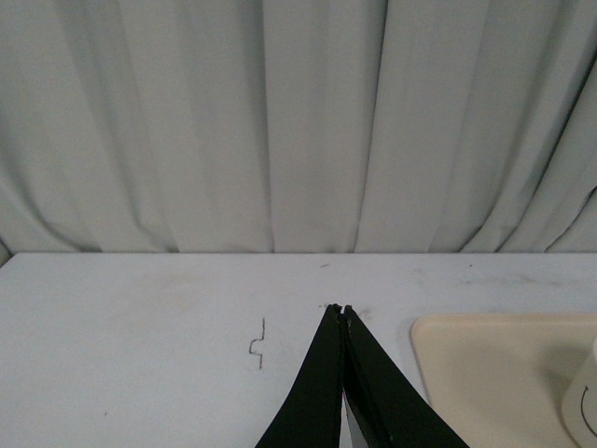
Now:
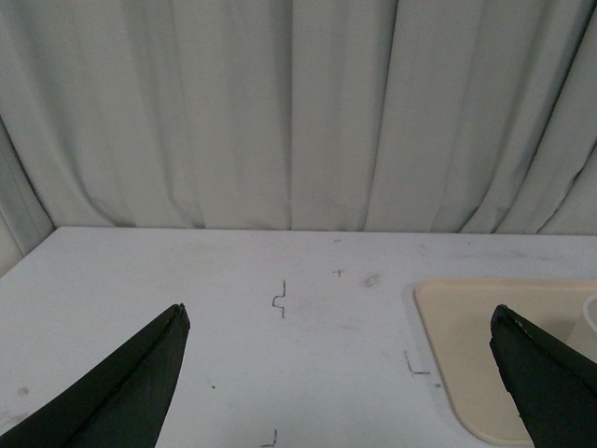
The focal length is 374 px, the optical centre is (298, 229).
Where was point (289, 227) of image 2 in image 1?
[272, 249]
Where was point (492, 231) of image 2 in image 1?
[497, 250]
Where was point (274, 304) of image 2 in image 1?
[251, 351]
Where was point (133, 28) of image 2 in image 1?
[73, 32]
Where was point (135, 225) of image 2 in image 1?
[101, 250]
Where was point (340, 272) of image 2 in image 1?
[327, 306]
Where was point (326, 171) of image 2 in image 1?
[309, 191]
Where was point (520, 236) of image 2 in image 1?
[526, 255]
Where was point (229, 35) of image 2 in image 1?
[189, 40]
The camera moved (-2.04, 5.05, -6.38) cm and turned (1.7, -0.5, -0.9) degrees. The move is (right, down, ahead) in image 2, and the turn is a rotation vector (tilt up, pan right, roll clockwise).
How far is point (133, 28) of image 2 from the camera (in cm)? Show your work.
Same point in image 1: (73, 32)
Lens distortion: small
Corrected for the turn = (73, 32) rotated by (-1.7, 0.5, 0.9) degrees = (84, 44)
Parallax in x = 84 - 133 = -49 px
Pixels from centre = 84 - 298 = -214 px
Depth = (focal length × move right - pixels from centre × move ahead) / parallax = (374 × (-2.04) - (-214) × (-6.38)) / (-49) = (-762.96 - 1365.32) / (-49) = -2128.28 / (-49) = 43.4 cm
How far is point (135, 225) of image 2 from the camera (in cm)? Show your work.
Same point in image 1: (101, 250)
Lens distortion: small
Corrected for the turn = (101, 250) rotated by (-1.7, 0.5, 0.9) degrees = (104, 258)
Parallax in y = 258 - 225 = 33 px
Pixels from centre = 258 - 229 = 29 px
Depth = (focal length × move down - pixels from centre × move ahead) / parallax = (374 × 5.05 - 29 × (-6.38)) / 33 = (1888.7 - (-185.02)) / 33 = 2073.72 / 33 = 62.8 cm
